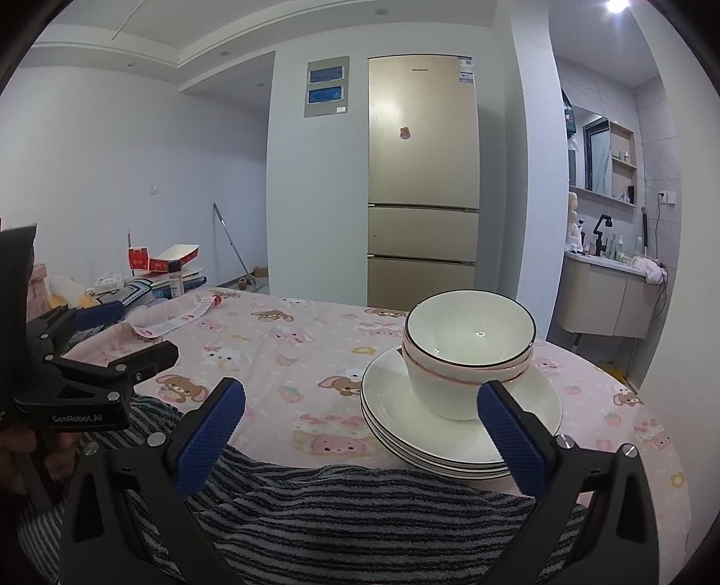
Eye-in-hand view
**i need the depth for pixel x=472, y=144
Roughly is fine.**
approx. 3 feet

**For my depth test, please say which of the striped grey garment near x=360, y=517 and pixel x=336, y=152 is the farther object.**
pixel x=336, y=152

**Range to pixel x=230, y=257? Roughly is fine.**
approx. 11 feet

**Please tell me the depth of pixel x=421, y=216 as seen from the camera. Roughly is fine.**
approx. 4 feet

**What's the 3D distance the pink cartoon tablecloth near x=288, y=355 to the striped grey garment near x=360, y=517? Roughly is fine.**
approx. 1 foot

